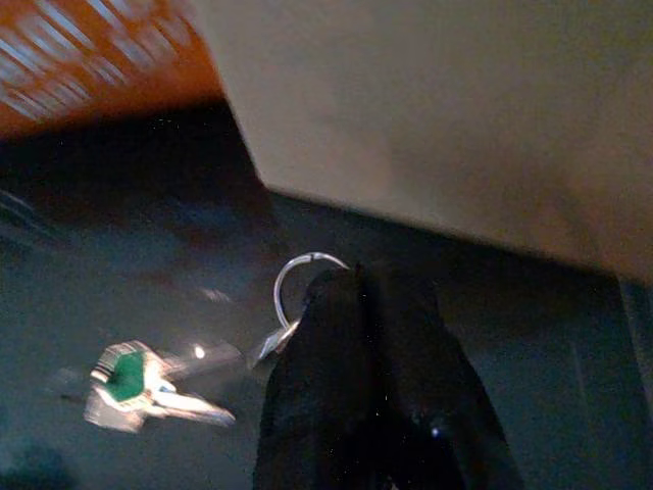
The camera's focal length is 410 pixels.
[INFO] distance the green-headed key @ <133, 384> to point <422, 40>: 158 millimeters
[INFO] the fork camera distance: no fork in view
